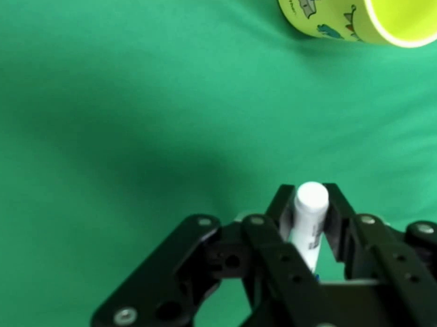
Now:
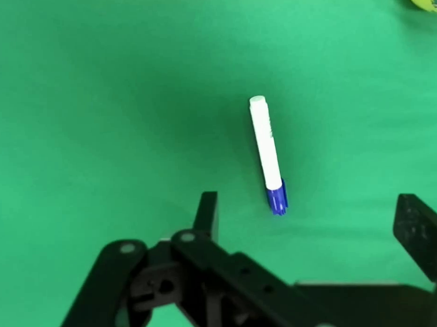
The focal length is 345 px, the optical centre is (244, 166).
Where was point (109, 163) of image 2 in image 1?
[32, 282]
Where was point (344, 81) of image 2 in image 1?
[262, 123]
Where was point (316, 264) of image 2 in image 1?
hidden
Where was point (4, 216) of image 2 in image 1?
out of view
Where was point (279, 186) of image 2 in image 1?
hidden
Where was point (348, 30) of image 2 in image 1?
[250, 74]
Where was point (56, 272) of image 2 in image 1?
out of view
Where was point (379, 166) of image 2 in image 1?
hidden
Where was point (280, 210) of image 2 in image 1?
hidden
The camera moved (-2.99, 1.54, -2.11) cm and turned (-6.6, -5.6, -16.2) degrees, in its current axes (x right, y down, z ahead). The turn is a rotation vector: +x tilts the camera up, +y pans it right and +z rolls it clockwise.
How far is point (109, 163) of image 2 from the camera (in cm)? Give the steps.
In image 1: (32, 282)
Lens distortion: small
With the camera's turn undone = (32, 282) rotated by (6.6, 5.6, 16.2) degrees = (63, 181)
Disparity in x = 63 − 109 = -46 px
Pixels from centre = 63 − 244 = -181 px
Depth = (focal length × move right − pixels from centre × move ahead) ÷ disparity = (345 × (-2.99) − (-181) × (-2.11)) ÷ (-46) = (-1031.55 − 381.91) ÷ (-46) = -1413.46 ÷ (-46) = 30.7 cm
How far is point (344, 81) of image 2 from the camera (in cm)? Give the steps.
In image 1: (262, 123)
Lens distortion: small
With the camera's turn undone = (262, 123) rotated by (6.6, 5.6, 16.2) degrees = (314, 93)
Disparity in x = 314 − 344 = -30 px
Pixels from centre = 314 − 244 = 70 px
Depth = (focal length × move right − pixels from centre × move ahead) ÷ disparity = (345 × (-2.99) − 70 × (-2.11)) ÷ (-30) = (-1031.55 − (-147.7)) ÷ (-30) = -883.85 ÷ (-30) = 29.5 cm
